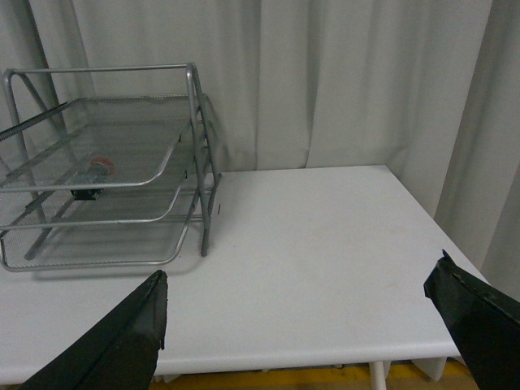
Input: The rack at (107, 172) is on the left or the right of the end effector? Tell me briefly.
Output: Left, I think.
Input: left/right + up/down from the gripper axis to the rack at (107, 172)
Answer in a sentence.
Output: It's 8.8 inches left and 4.9 inches down.
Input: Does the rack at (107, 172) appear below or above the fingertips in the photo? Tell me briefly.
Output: In the photo, the rack at (107, 172) is above the fingertips.
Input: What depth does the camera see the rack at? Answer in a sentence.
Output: It's about 17.8 inches away.
